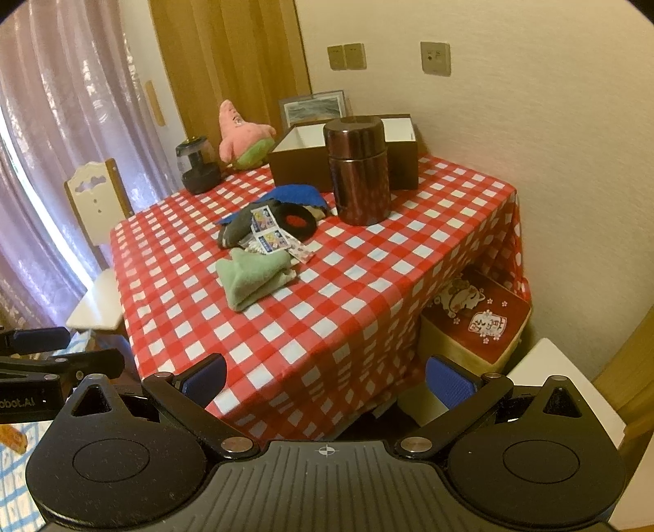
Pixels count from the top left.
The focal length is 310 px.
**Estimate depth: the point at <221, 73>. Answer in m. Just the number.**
0.779

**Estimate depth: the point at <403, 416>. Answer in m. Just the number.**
1.016

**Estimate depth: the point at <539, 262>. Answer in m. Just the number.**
0.671

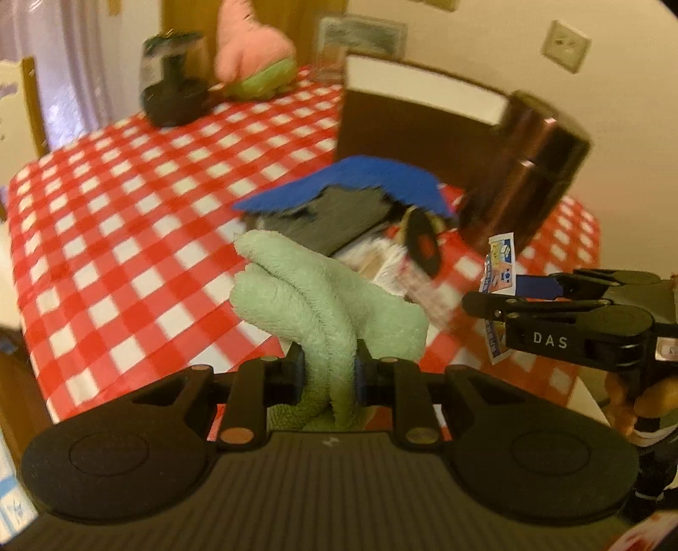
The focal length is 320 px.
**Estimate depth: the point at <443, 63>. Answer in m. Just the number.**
0.589

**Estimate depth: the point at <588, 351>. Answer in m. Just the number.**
0.116

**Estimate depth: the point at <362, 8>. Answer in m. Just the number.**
0.618

